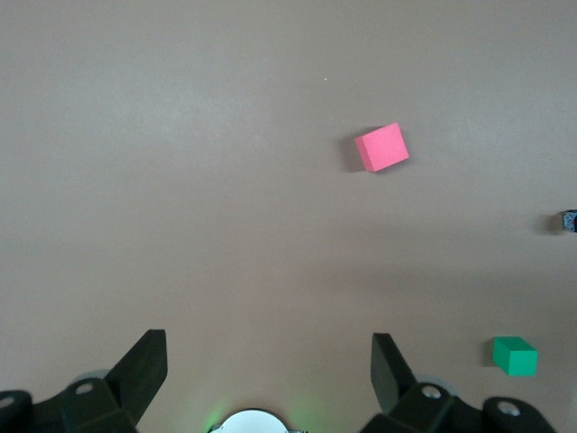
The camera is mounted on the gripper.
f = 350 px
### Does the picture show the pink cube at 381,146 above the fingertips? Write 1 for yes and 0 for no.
1.

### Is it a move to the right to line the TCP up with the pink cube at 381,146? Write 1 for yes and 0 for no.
1

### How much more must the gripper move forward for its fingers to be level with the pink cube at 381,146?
39.7 centimetres.

